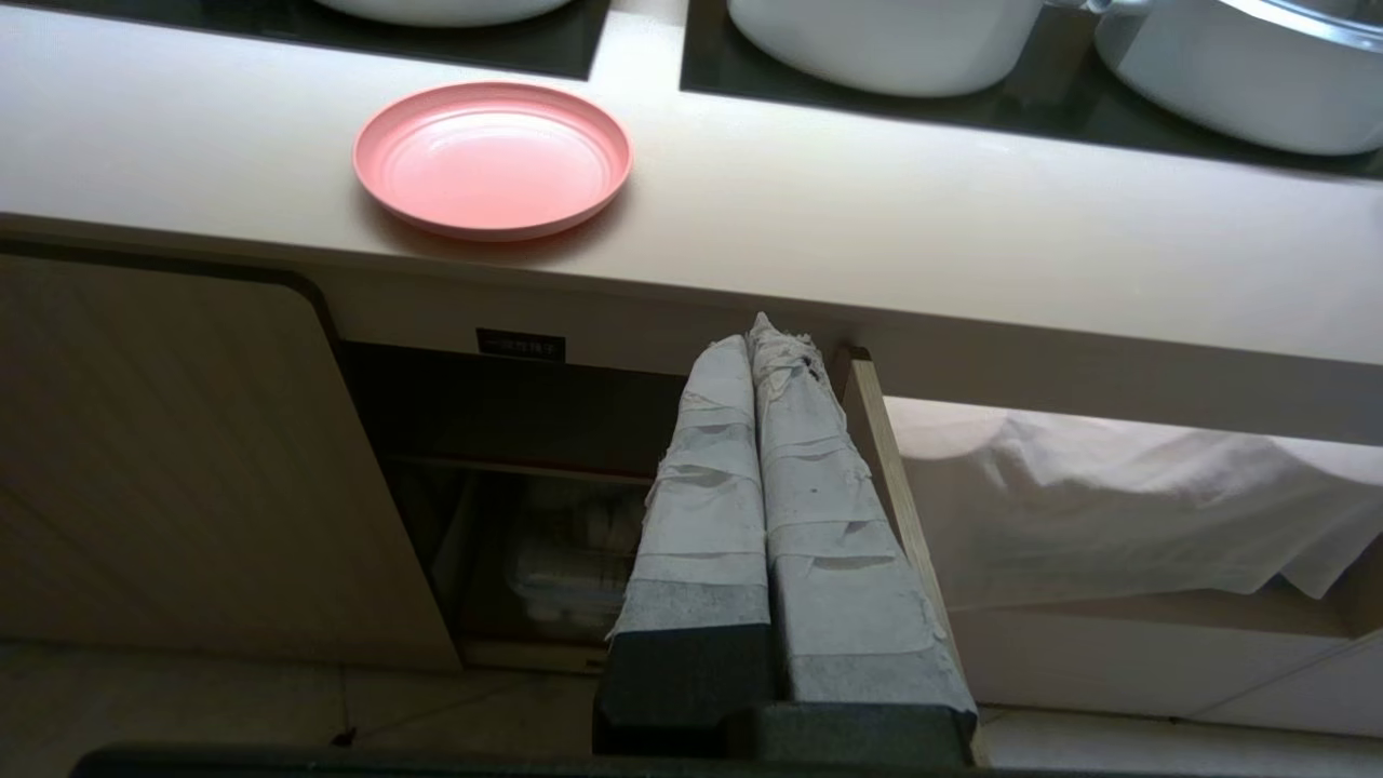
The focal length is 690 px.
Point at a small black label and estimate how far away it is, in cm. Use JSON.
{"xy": [521, 345], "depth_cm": 52.4}
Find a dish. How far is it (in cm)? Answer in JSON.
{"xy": [493, 158], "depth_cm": 51.9}
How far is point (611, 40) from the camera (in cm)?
66.1
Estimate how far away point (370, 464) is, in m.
0.63
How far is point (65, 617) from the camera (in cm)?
97.9
